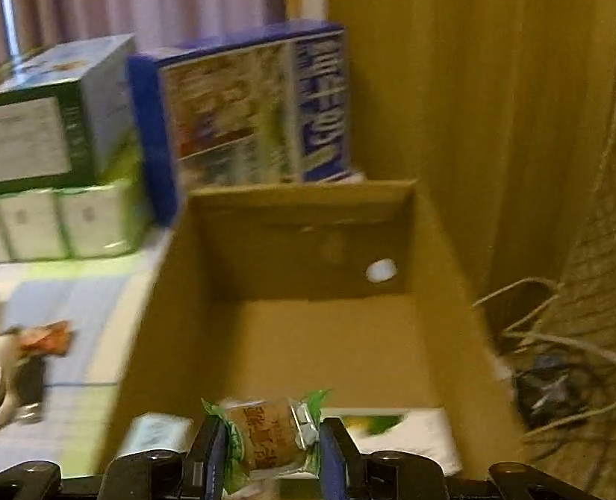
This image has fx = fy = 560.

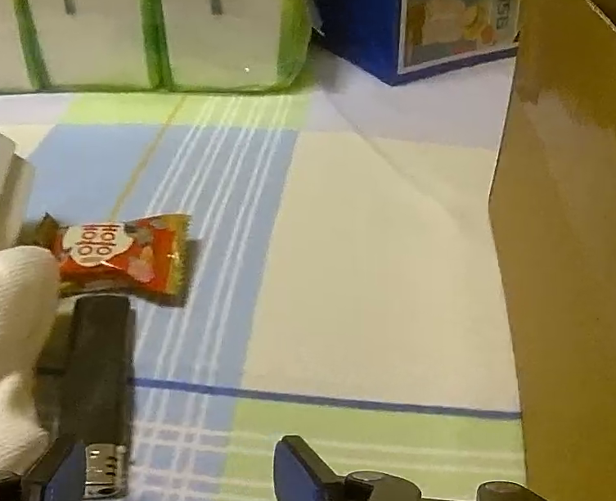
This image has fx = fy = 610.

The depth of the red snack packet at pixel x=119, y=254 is 9.3 inches.
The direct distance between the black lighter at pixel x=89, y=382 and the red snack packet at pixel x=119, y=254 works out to 2.3 inches.
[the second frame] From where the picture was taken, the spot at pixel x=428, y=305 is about 9.7 inches away.
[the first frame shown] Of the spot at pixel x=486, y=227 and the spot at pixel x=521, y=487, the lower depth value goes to the spot at pixel x=521, y=487.
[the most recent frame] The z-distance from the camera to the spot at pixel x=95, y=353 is 8.2 inches.
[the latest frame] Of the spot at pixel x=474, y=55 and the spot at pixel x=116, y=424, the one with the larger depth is the spot at pixel x=474, y=55.
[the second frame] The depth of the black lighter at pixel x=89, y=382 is 7.8 inches.
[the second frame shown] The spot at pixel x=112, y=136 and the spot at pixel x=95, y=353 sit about 6.6 inches from each other.
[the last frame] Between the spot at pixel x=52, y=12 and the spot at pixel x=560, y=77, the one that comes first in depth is the spot at pixel x=560, y=77.
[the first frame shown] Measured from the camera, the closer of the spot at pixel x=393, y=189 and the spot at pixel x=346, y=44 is the spot at pixel x=393, y=189.
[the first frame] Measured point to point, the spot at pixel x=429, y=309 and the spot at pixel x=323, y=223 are 5.0 inches apart.
